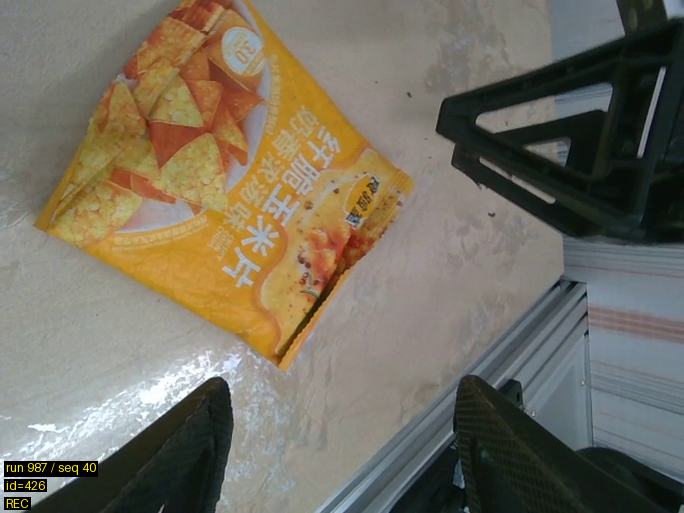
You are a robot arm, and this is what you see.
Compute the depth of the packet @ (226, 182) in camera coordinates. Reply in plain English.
The packet @ (226, 182) sits about 18.4cm away.

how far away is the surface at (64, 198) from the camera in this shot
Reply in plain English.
About 14.7cm.

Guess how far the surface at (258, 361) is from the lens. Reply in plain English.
Roughly 22.5cm from the viewpoint.

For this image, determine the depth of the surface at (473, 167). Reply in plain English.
Looks like 22.9cm.

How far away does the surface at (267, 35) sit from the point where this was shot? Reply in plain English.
Its depth is about 19.0cm.

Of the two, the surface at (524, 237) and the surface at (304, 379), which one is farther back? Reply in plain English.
The surface at (524, 237), I'd say.

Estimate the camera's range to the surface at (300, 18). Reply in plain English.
The depth is 22.3cm.

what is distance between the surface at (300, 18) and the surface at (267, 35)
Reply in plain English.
Just about 4.4cm.

